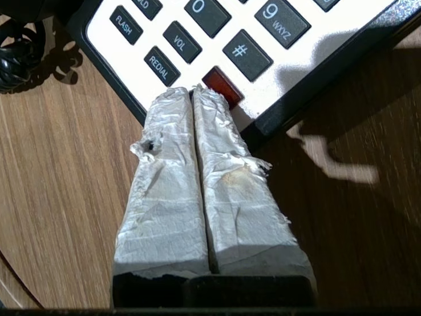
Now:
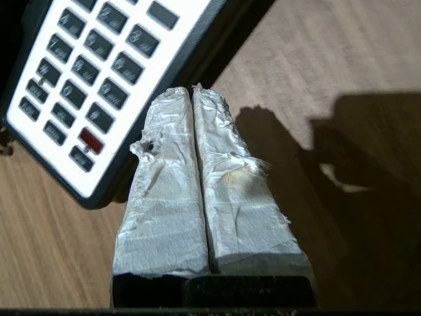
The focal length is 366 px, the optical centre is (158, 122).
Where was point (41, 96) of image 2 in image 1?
[149, 8]
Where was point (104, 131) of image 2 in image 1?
[250, 77]
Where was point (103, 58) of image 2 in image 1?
out of view
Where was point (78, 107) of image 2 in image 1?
[212, 33]
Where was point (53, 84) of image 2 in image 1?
out of view
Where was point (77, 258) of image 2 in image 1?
hidden
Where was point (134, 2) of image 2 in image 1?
out of view
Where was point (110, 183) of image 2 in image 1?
hidden
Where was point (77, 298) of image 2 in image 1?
hidden
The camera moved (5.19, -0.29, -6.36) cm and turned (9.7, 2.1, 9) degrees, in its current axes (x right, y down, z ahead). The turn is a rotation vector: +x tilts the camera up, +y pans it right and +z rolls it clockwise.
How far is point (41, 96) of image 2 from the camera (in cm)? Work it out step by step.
Match in image 1: (149, 8)
Lens distortion: small
Without the rotation = (149, 8) rotated by (-9.7, -2.1, -9) degrees = (124, 76)
Shift in x = 124 − 41 = 83 px
Pixels from centre = 124 − 158 = -34 px
Depth = (focal length × move right − pixels from centre × move ahead) / shift = (366 × 5.19 − (-34) × (-6.36)) / 83 = (1899.54 − 216.24) / 83 = 1683.3 / 83 = 20.3 cm
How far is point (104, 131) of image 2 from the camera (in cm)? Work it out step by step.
Match in image 1: (250, 77)
Lens distortion: small
Without the rotation = (250, 77) rotated by (-9.7, -2.1, -9) degrees = (232, 127)
Shift in x = 232 − 104 = 128 px
Pixels from centre = 232 − 158 = 74 px
Depth = (focal length × move right − pixels from centre × move ahead) / shift = (366 × 5.19 − 74 × (-6.36)) / 128 = (1899.54 − (-470.64)) / 128 = 2370.18 / 128 = 18.5 cm
